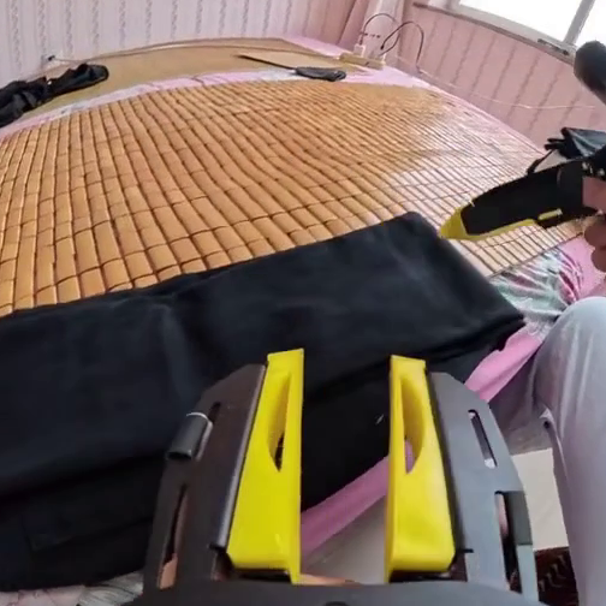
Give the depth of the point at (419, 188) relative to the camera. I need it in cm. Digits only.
54.0

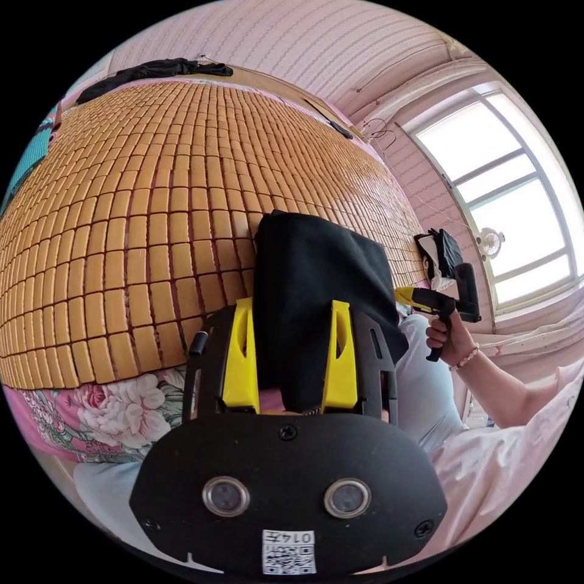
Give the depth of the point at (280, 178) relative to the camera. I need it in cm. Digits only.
28.6

